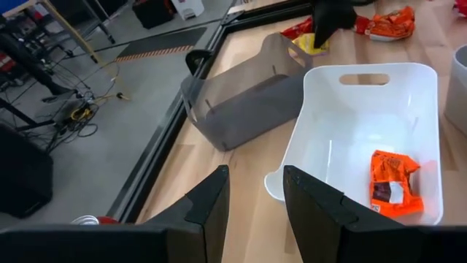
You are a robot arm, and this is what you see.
Q1. how much do we shift the wrist sideways to center the fingers on the translucent grey bin at x=241, y=102
A1. 0.003 m to the left.

Q2. I need the approach-axis distance from the fingertips to the translucent grey bin at x=241, y=102.
A2. Roughly 0.221 m.

